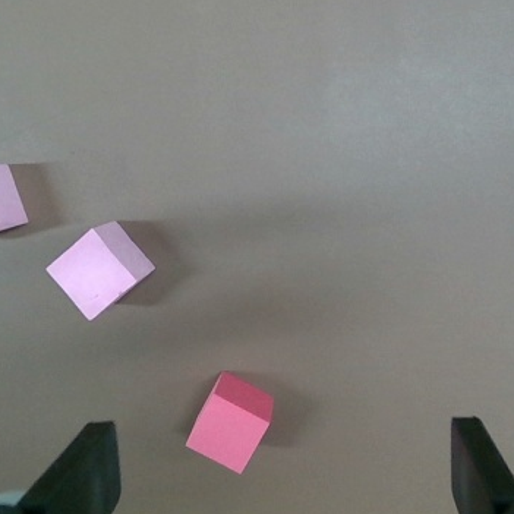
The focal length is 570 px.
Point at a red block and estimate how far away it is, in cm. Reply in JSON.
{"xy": [229, 423], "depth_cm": 52.9}
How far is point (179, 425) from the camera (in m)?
0.592
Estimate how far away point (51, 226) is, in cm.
57.2
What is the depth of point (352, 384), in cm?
58.4
